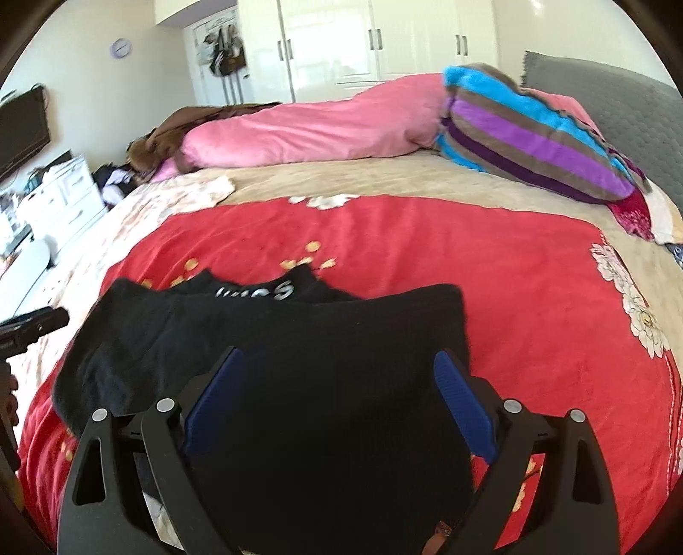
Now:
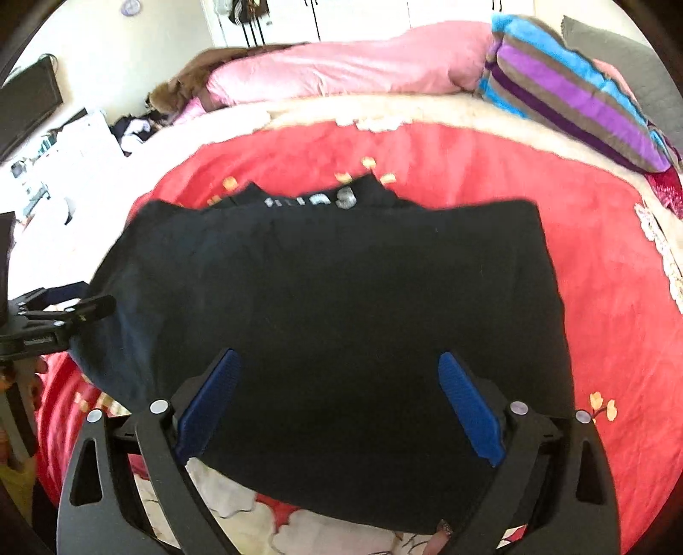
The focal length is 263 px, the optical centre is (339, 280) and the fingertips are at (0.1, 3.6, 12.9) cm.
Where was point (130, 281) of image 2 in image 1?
[105, 355]
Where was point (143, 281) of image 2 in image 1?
[116, 358]
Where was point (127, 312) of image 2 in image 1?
[104, 383]
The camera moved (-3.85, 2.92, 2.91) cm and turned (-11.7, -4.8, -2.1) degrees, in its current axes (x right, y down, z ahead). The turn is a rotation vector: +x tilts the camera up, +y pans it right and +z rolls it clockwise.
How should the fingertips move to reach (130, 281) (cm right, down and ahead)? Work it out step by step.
Match in image 1: (105, 355)
Lens distortion: too large to triangulate
Estimated depth ≈ 19.2 cm
Right of the camera ≈ -19.9 cm
Down from the camera ≈ 0.0 cm
Offset = (right, down, depth) - fingertips = (-19.9, 0.0, 19.2) - (0.1, 3.6, 12.9) = (-20.0, -3.6, 6.3) cm
Is that point where the fingertips would close? no
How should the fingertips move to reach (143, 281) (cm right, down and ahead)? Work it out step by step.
Match in image 1: (116, 358)
Lens distortion: too large to triangulate
Estimated depth ≈ 19.1 cm
Right of the camera ≈ -17.9 cm
Down from the camera ≈ 0.1 cm
Offset = (right, down, depth) - fingertips = (-17.9, 0.1, 19.1) - (0.1, 3.6, 12.9) = (-18.0, -3.5, 6.2) cm
Is that point where the fingertips would close? no
